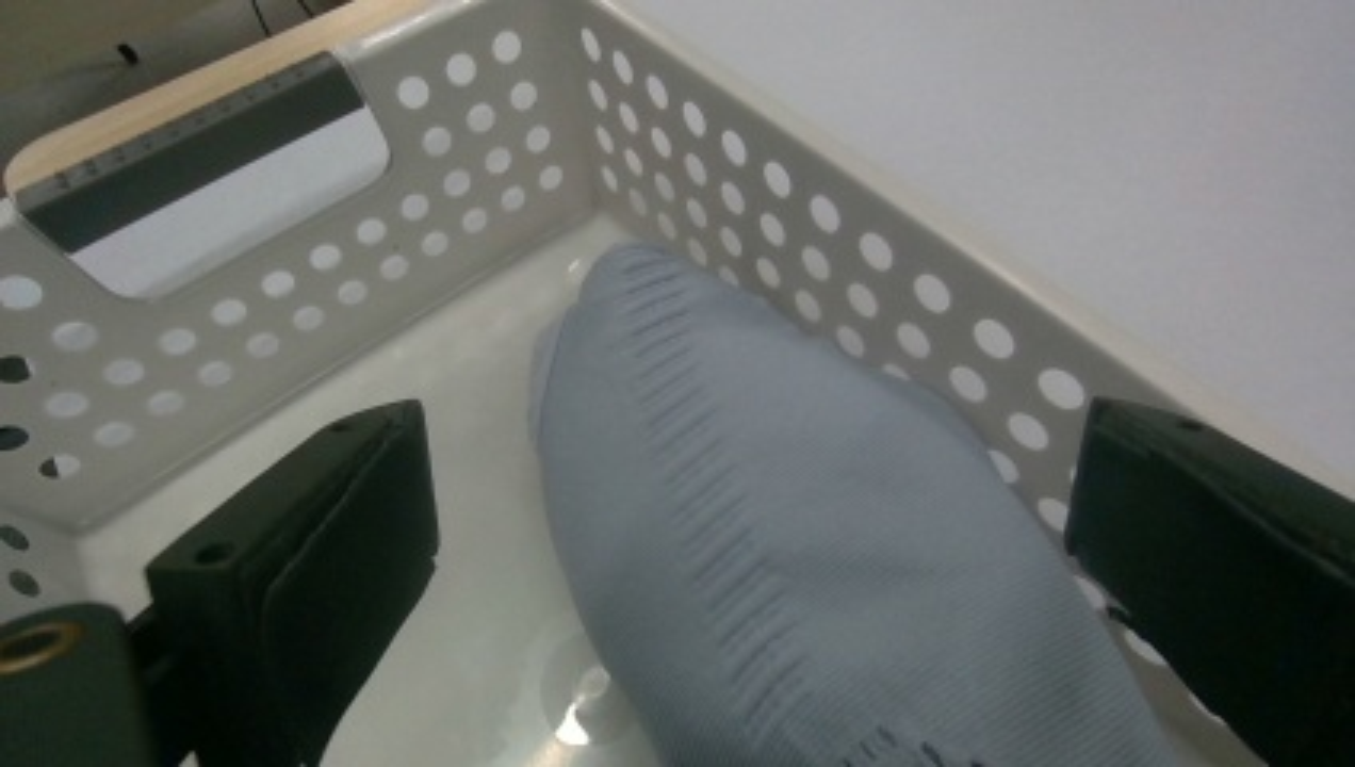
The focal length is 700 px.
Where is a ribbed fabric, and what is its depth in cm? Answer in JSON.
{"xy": [838, 618], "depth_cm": 11.7}
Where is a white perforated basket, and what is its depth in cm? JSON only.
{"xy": [576, 139], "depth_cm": 22.9}
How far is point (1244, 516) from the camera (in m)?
0.07
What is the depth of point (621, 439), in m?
0.15
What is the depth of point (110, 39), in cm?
108.2
